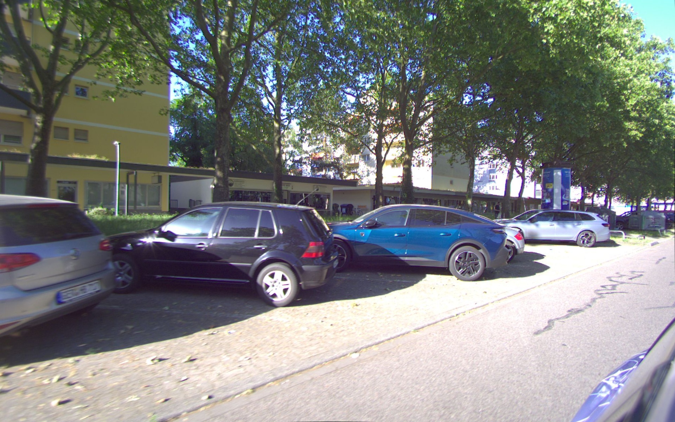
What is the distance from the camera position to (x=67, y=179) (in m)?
23.0

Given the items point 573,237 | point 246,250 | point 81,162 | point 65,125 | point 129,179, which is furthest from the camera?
point 129,179

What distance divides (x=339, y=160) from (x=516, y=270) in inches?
2059

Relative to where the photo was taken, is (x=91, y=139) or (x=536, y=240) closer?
(x=536, y=240)

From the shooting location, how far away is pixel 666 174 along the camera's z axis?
45.9 m

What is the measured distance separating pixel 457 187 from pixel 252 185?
3819cm

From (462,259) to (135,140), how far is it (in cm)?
2528

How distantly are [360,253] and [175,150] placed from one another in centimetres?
4848

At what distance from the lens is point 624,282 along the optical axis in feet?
23.9

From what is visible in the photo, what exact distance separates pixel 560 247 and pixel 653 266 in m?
3.57

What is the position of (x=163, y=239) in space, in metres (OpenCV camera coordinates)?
(-2.56, 0.47, 5.28)

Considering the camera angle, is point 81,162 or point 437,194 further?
point 437,194

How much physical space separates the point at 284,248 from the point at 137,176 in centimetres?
2450

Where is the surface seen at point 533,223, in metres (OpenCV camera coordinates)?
(8.28, 0.66, 14.43)

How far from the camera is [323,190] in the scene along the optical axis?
114 ft

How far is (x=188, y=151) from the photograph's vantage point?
47777 mm

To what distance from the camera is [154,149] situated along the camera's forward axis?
2599 cm

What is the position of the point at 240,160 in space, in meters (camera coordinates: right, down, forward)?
(-10.93, -5.21, 41.07)

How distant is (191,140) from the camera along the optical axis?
47436mm

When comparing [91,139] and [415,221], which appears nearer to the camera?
[415,221]

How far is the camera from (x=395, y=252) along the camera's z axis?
24.1 feet

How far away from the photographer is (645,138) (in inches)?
1072

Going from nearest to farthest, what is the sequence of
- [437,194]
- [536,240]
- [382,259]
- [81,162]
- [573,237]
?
[382,259] → [573,237] → [536,240] → [81,162] → [437,194]
